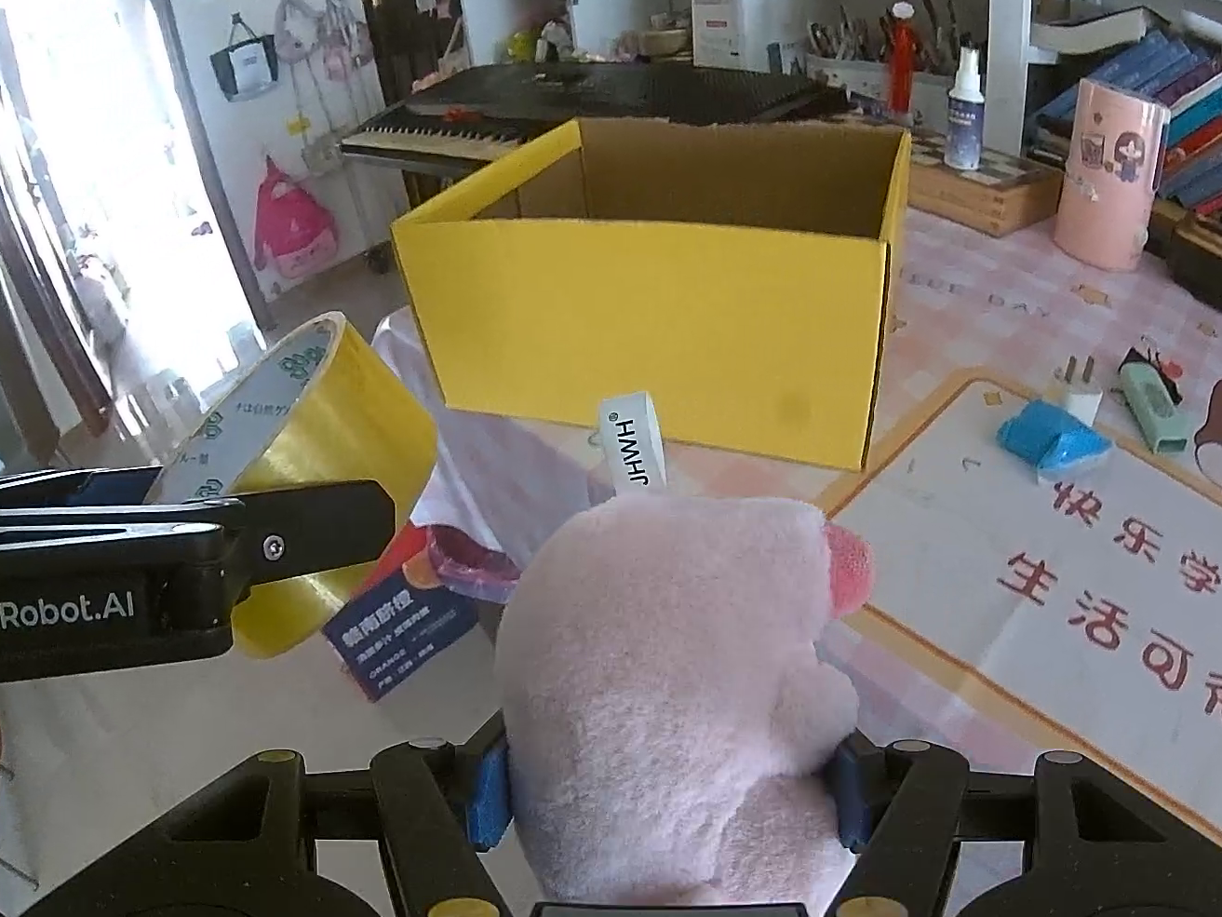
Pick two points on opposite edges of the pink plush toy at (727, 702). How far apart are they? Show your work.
Physical size ≈ 5.9 cm
Endpoints: (499, 691), (858, 709)
Apparent size = √((858 − 499)² + (709 − 691)²) = 359 px
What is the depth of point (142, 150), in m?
1.76
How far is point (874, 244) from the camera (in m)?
0.24
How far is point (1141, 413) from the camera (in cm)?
33.0
